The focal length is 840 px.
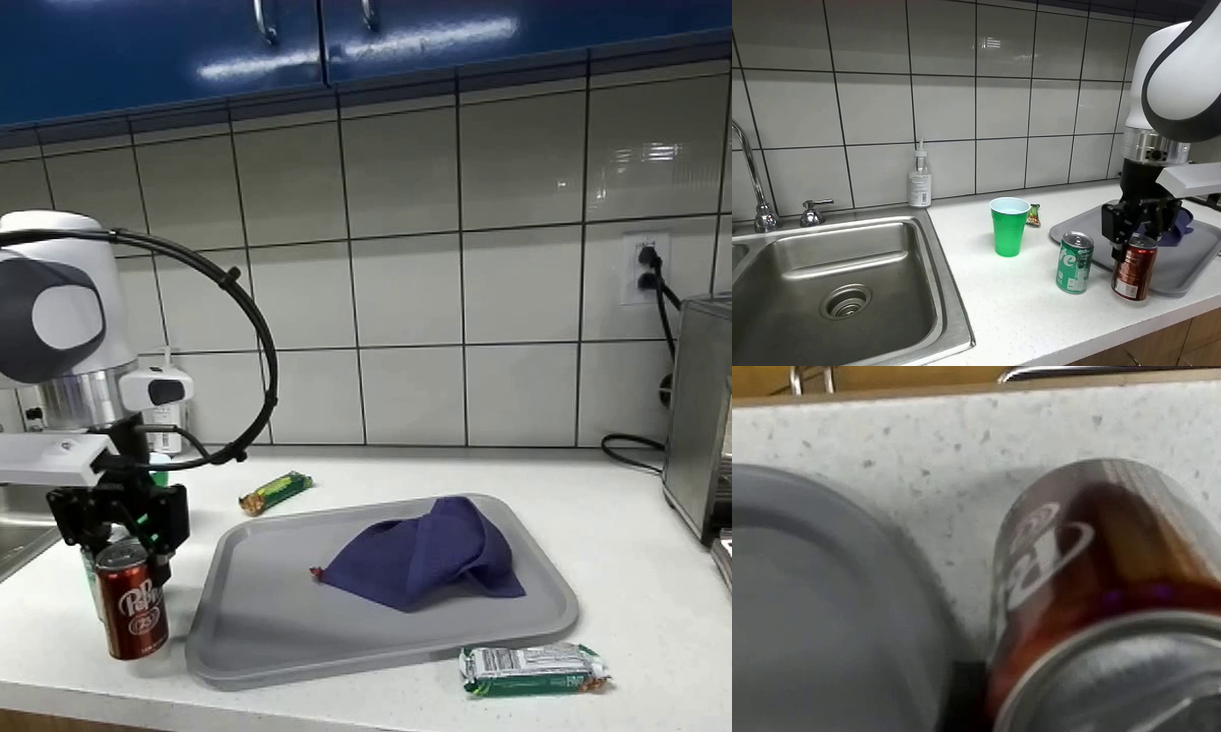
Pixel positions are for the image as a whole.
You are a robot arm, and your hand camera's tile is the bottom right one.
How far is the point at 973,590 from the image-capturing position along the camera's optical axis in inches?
9.91

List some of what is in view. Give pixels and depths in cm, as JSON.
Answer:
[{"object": "dark red soda can", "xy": [1112, 542], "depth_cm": 15.6}]

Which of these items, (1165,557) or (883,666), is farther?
(883,666)

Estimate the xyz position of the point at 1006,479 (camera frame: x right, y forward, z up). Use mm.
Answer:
(8, 243, 20)

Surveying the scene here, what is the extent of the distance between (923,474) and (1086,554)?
97 mm

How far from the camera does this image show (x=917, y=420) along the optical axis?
238mm

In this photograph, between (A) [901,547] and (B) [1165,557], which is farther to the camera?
(A) [901,547]

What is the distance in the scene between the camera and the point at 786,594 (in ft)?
0.82

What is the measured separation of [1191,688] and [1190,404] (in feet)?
0.40

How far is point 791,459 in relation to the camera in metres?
0.24

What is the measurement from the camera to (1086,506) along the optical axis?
0.576 feet

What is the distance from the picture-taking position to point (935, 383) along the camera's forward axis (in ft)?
3.49

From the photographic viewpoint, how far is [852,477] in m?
0.24

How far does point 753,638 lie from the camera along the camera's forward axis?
10.02 inches

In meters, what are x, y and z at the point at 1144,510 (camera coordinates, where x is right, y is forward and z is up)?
(0.034, 0.171, 0.008)

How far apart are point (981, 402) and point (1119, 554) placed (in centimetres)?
9.9

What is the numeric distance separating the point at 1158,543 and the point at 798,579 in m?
0.13
